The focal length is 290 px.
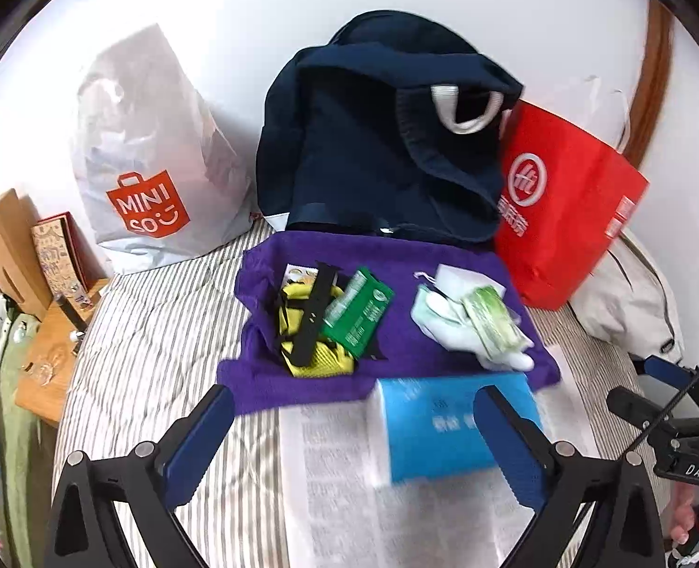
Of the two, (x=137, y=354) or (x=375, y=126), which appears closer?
(x=137, y=354)

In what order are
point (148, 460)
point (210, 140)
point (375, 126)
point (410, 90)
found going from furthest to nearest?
point (375, 126) → point (210, 140) → point (410, 90) → point (148, 460)

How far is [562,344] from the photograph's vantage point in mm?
346

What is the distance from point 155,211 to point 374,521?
15.10 inches

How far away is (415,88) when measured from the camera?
9.76 inches

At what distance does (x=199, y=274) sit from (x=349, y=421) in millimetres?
270

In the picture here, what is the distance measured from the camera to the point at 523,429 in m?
0.071

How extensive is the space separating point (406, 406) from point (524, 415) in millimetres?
116

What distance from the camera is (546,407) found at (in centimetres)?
27.0

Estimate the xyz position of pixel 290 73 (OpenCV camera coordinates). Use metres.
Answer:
(-0.075, -0.268, 0.289)

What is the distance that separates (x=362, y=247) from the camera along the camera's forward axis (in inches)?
15.03

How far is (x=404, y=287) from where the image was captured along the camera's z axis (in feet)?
1.219

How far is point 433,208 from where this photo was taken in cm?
41.5

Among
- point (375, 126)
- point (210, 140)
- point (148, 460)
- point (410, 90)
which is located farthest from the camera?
point (375, 126)

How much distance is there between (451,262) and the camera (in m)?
0.399

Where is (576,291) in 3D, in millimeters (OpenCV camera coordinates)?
(392, 5, 386)

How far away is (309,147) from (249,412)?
35.6 cm

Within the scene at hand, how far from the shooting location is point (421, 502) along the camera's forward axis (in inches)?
7.67

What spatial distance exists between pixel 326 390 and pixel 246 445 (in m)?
0.091

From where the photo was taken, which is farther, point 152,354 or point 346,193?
point 346,193

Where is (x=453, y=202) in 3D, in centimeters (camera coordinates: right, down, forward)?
(15.5, -12.4, 40.1)

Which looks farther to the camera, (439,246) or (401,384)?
(439,246)

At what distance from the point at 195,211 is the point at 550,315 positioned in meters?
0.538
